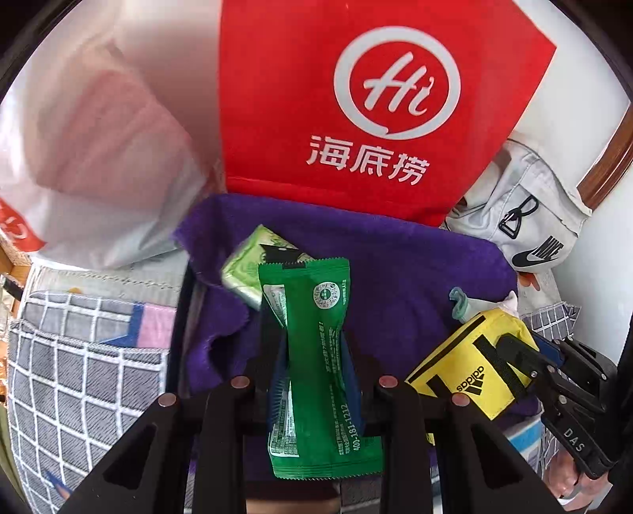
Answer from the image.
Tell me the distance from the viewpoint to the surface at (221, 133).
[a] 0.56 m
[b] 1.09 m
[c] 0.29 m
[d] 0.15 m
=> [d] 0.15 m
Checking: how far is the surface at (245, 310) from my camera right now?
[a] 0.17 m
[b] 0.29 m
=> [a] 0.17 m
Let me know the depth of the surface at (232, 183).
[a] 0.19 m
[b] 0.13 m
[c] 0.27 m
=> [a] 0.19 m
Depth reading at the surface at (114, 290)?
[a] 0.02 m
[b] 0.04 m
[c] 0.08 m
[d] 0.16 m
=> [d] 0.16 m
